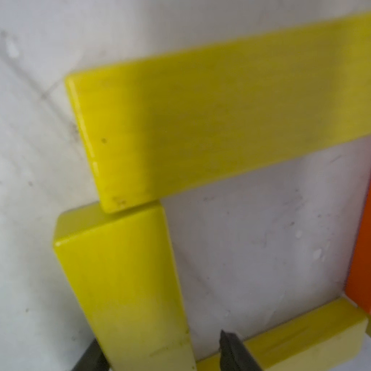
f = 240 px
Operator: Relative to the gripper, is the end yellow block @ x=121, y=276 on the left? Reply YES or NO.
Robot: YES
